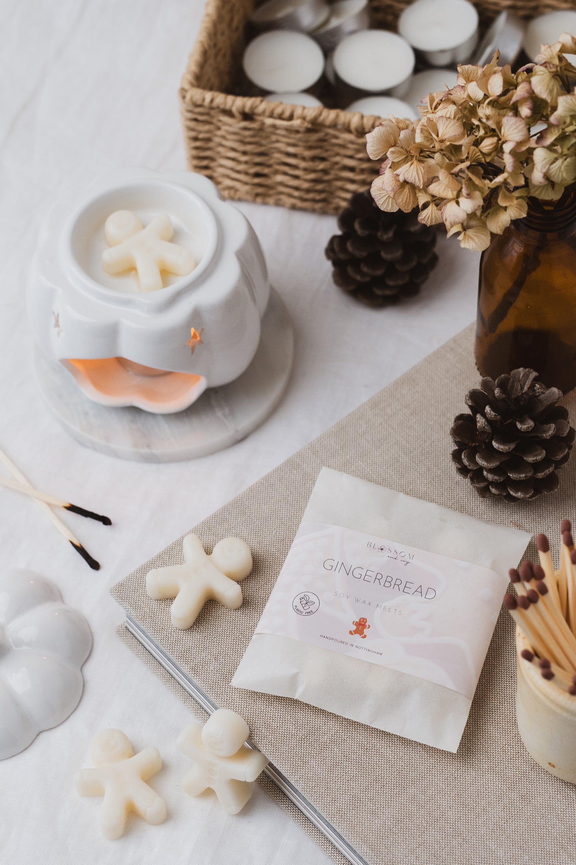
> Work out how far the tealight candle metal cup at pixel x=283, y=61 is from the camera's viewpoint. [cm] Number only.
59.0
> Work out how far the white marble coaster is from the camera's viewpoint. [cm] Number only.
52.3
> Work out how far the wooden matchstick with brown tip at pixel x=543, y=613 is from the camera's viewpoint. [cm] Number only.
38.8
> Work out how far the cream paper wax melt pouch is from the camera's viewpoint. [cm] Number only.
44.3
